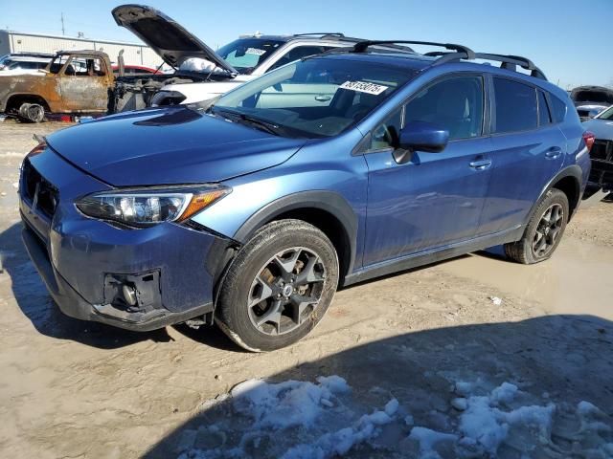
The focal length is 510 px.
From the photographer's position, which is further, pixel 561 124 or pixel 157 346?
pixel 561 124

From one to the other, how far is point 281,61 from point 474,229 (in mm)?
4506

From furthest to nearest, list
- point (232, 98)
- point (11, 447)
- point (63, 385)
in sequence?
point (232, 98) → point (63, 385) → point (11, 447)

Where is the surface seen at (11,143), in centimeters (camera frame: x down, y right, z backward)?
(-159, -547, -944)

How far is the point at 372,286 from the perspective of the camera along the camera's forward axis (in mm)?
4121

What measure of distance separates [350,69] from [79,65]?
11275 mm

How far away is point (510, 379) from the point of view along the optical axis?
117 inches

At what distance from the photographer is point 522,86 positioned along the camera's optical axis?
425 cm

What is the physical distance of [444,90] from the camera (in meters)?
3.60

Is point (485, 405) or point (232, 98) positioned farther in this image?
point (232, 98)

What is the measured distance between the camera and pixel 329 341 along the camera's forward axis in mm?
3221

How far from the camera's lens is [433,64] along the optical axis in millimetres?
3566

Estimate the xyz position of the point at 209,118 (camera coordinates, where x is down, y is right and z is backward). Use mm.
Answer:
(-763, -665, -3488)

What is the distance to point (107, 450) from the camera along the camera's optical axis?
224 cm

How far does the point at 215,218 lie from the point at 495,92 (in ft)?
8.51

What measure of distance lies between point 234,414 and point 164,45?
21.9 feet

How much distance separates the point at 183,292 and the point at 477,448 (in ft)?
5.26

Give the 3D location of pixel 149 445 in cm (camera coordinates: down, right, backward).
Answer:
(97, -70, -228)

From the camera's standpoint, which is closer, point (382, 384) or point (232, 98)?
point (382, 384)

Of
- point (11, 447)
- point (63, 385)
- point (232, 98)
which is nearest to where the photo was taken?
point (11, 447)

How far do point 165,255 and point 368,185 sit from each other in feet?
4.26

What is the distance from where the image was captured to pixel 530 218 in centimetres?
452

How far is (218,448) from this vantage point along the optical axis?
89.5 inches
